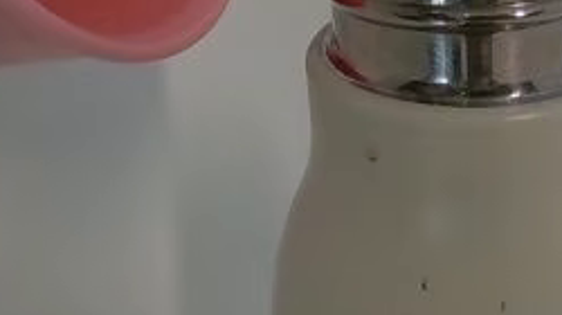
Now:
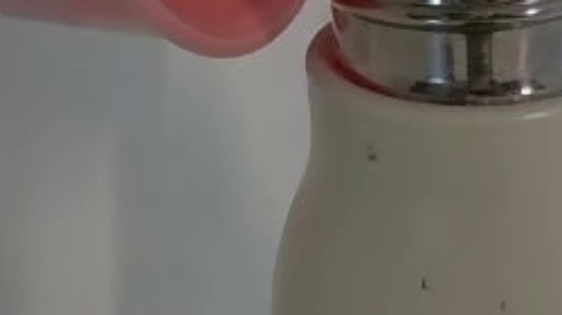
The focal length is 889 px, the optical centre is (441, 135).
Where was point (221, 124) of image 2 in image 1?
[239, 152]
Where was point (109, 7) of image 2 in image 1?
[14, 37]
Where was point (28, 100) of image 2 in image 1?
[34, 155]
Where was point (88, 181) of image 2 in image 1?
[110, 223]
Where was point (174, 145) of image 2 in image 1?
[193, 178]
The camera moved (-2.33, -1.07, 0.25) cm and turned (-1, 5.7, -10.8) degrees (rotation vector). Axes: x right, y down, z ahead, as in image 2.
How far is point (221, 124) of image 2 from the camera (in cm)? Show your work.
Match in image 1: (239, 152)
Lens distortion: small
With the camera's turn undone = (239, 152) rotated by (1, -5.7, 10.8) degrees = (146, 89)
Shift in x = 146 − 221 = -75 px
Pixels from centre = 146 − 441 = -295 px
Depth = (focal length × move right − pixels from centre × move ahead) / shift = (889 × (-2.33) − (-295) × 0.25) / (-75) = (-2071.37 − (-73.75)) / (-75) = -1997.62 / (-75) = 26.6 cm
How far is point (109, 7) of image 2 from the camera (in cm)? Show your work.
Match in image 1: (14, 37)
Lens distortion: small
With the camera's turn undone = (14, 37) rotated by (1, -5.7, 10.8) degrees = (-72, -76)
Shift in x = -72 − 109 = -181 px
Pixels from centre = -72 − 441 = -513 px
Depth = (focal length × move right − pixels from centre × move ahead) / shift = (889 × (-2.33) − (-513) × 0.25) / (-181) = (-2071.37 − (-128.25)) / (-181) = -1943.12 / (-181) = 10.7 cm
